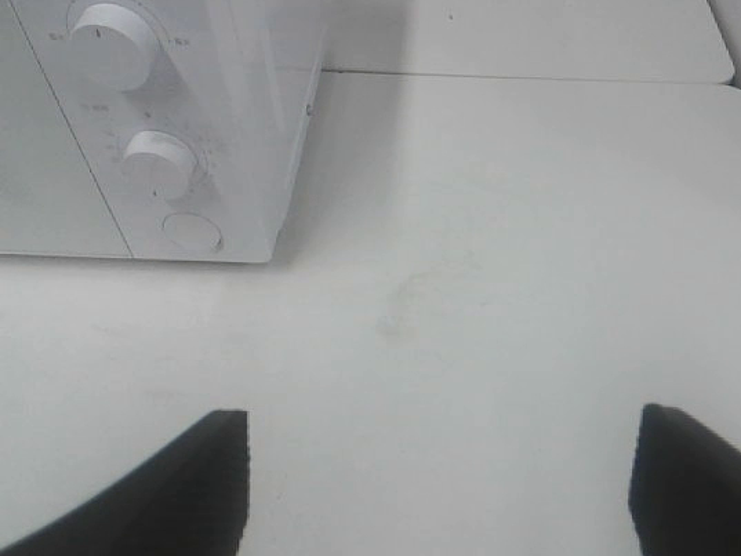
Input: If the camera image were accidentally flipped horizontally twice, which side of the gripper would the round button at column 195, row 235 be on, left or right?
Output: left
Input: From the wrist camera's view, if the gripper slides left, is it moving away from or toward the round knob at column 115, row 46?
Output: toward
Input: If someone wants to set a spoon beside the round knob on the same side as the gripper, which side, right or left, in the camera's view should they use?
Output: right
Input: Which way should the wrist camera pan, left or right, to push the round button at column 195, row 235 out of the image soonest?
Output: right
